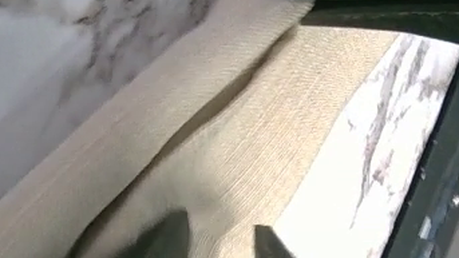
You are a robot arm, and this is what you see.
**Question:** Euclidean distance, fingertips → the plain beige-tan cloth napkin near (217,134) in inches? Tell me briefly.
**Answer:** Approximately 1.1 inches.

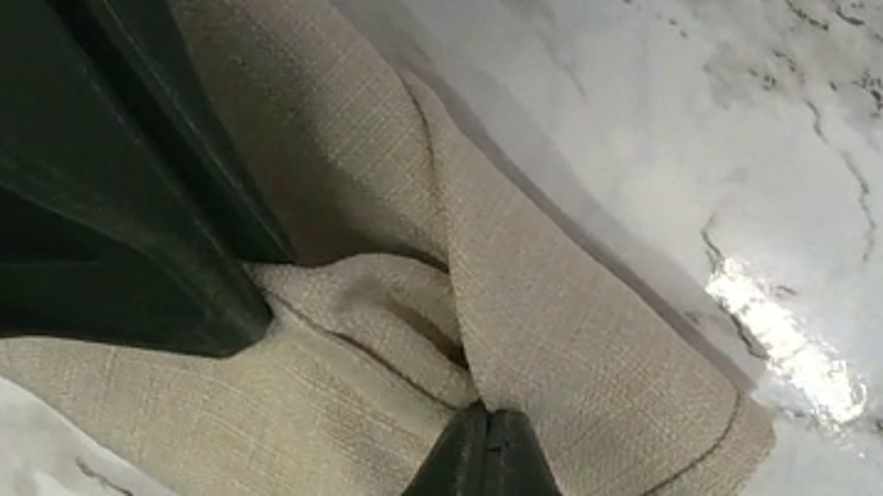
**Question:** Euclidean distance, fingertips → the plain beige-tan cloth napkin near (445,299) in inches? Tell me briefly.
**Answer:** Approximately 0.9 inches.

